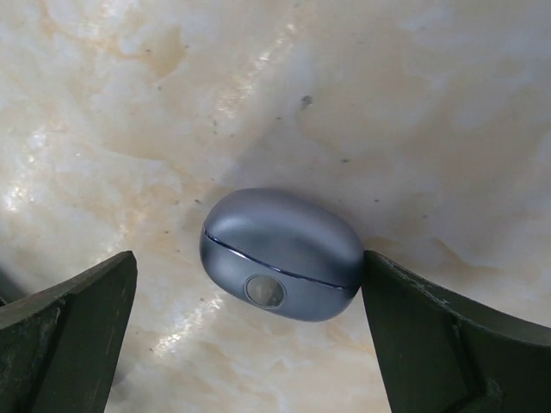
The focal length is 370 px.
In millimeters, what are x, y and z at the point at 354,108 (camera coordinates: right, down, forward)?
(27, -34, 131)

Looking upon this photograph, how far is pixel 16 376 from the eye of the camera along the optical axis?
7.1 cm

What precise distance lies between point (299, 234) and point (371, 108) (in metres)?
0.050

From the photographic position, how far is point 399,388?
0.110 meters

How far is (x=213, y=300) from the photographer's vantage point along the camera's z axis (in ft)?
0.603

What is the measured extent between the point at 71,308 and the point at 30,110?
0.388ft

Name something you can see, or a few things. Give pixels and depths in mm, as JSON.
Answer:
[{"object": "grey-blue pod", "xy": [281, 255], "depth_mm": 132}]

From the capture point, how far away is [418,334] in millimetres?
98

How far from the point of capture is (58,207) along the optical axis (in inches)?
7.27

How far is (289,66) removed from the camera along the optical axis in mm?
131

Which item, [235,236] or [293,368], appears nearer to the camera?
[235,236]

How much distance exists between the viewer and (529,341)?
6.6cm

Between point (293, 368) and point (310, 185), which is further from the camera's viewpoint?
point (293, 368)

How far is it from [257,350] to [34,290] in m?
0.142

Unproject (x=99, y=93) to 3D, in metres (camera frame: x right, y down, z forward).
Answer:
(-0.074, -0.048, 0.153)

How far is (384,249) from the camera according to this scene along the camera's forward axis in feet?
0.493

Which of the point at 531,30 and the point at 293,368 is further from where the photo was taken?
the point at 293,368

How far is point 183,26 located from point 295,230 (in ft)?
0.277
